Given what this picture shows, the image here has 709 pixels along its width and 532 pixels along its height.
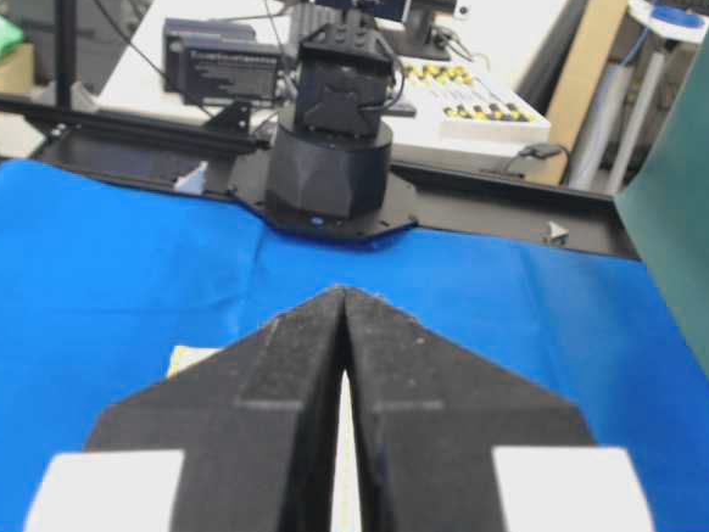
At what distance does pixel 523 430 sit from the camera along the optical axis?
3.20 inches

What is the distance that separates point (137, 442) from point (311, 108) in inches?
26.39

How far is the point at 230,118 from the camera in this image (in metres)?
0.99

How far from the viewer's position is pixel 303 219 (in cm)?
77.9

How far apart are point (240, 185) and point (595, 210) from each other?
17.82 inches

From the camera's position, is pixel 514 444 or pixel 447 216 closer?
pixel 514 444

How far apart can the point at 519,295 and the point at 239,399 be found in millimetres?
700

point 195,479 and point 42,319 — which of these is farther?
point 42,319

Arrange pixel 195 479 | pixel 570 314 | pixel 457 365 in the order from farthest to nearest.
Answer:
pixel 570 314 > pixel 457 365 > pixel 195 479

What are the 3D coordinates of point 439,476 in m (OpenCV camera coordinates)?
(0.008, 0.020, 0.075)

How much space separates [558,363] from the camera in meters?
0.68

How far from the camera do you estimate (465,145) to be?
1.12 metres

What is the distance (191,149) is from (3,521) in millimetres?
575

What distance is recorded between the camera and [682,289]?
71.1 centimetres

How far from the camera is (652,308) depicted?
0.79 metres

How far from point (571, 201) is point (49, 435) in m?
0.70

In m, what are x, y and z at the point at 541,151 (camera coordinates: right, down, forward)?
(0.268, -0.164, 1.138)

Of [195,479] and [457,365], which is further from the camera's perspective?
[457,365]

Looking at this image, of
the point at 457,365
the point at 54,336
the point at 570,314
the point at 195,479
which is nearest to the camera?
the point at 195,479

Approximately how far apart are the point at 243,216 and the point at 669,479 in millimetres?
458

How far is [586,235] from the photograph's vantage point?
925 millimetres

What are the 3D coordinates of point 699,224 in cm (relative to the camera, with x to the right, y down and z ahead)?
(30.0, -3.6, 68.9)

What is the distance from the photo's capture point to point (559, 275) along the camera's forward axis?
816mm
